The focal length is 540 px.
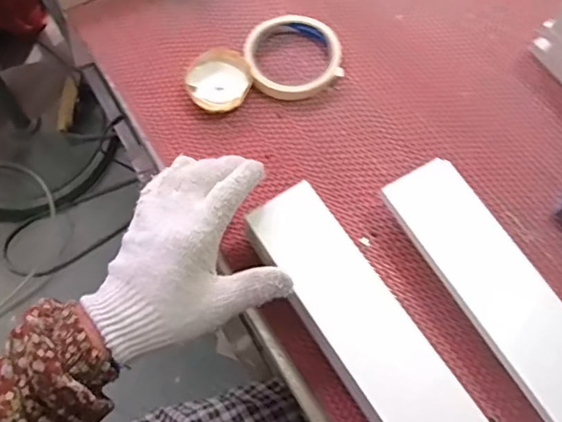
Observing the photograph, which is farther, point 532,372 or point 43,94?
point 43,94

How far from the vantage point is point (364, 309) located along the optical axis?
41.1cm

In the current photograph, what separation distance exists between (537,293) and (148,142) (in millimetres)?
350

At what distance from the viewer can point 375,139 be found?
1.675 ft

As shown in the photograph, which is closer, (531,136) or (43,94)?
(531,136)

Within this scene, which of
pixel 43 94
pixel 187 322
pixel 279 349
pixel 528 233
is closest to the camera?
pixel 187 322

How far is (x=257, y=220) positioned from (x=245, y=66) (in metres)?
0.175

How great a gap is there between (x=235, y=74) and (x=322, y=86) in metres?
0.085

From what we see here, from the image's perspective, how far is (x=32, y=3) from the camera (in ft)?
4.227

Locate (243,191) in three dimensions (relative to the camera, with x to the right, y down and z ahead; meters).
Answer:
(-0.028, -0.015, 0.396)

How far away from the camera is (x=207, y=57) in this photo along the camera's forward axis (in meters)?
0.514

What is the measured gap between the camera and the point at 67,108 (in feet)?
3.884

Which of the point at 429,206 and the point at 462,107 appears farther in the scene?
the point at 462,107

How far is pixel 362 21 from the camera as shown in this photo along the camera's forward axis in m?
0.552

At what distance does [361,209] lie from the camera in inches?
19.05

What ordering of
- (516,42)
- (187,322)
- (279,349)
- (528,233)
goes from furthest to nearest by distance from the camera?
(516,42) → (528,233) → (279,349) → (187,322)

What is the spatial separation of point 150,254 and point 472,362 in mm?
263

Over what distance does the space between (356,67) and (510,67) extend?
0.485 ft

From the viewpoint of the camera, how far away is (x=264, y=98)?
20.31 inches

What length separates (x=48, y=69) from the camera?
4.211ft

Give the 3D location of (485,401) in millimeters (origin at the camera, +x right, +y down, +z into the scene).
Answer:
(152, 142, 435)

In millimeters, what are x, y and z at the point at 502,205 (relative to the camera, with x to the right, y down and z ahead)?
(192, -7, 492)

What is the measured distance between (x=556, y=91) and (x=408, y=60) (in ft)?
0.458
